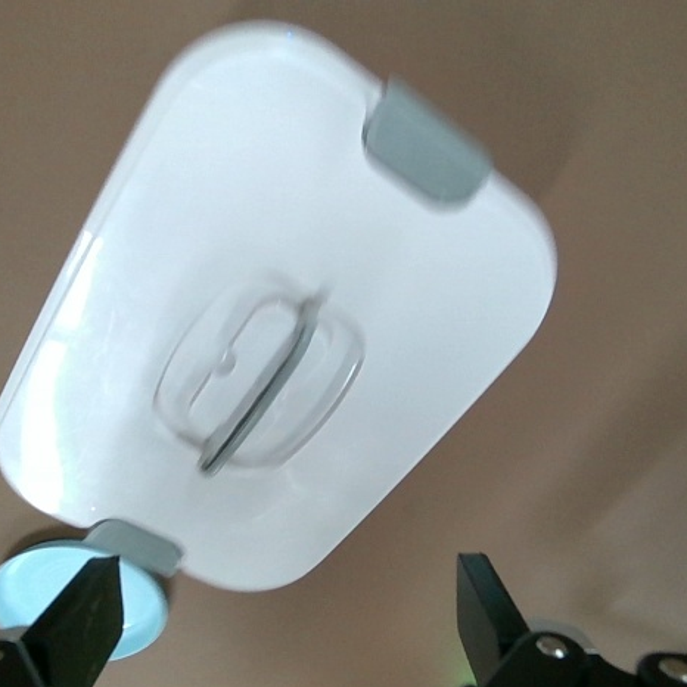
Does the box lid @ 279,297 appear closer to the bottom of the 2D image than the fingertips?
No.

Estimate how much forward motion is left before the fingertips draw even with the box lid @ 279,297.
Along the gripper's pointing direction, the box lid @ 279,297 lies ahead of the fingertips by 6.2 in.

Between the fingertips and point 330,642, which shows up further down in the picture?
Point 330,642 is further down in the picture.

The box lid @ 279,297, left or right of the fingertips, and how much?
The TCP must translate sideways to align with the box lid @ 279,297, by 0.5 in left.

